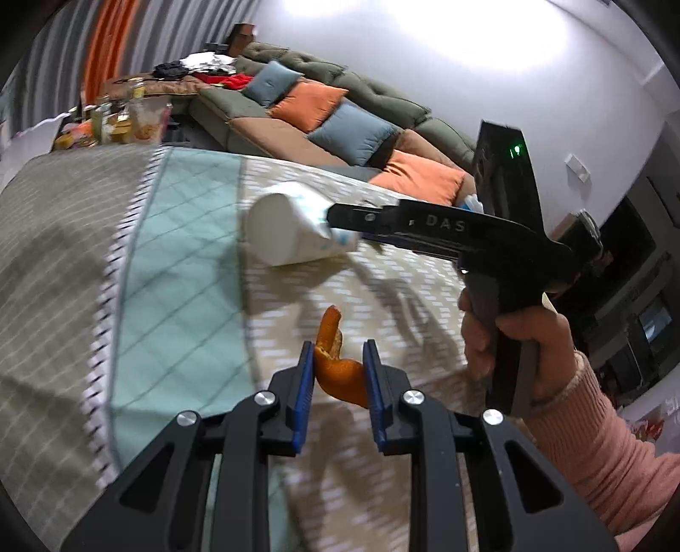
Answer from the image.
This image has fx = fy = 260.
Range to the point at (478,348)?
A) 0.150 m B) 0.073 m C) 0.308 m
A
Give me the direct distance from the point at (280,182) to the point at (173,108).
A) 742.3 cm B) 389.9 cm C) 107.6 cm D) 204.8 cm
D
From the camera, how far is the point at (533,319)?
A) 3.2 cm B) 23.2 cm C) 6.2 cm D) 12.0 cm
D
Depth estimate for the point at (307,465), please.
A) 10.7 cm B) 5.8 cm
A
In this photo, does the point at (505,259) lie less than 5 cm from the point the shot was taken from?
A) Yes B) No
B
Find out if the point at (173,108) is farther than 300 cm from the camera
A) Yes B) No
B
